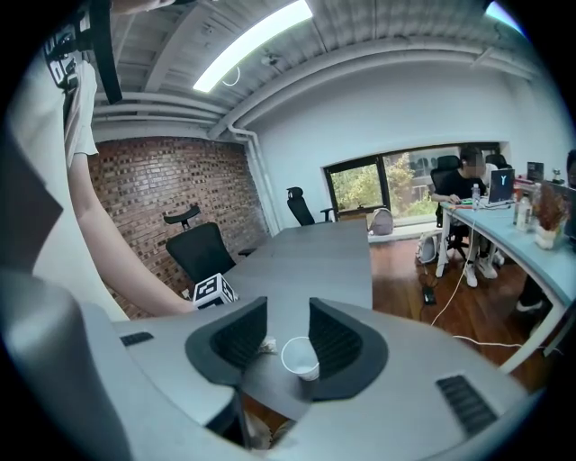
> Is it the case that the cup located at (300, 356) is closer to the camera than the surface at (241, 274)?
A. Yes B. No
A
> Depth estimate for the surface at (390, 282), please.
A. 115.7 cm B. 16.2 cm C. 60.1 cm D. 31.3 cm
A
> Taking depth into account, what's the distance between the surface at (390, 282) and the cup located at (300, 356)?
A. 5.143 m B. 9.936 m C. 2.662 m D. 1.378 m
D
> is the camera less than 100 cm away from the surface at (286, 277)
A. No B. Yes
B
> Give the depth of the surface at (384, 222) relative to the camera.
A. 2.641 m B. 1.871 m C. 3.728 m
B
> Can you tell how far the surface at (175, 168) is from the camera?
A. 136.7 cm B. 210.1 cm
A
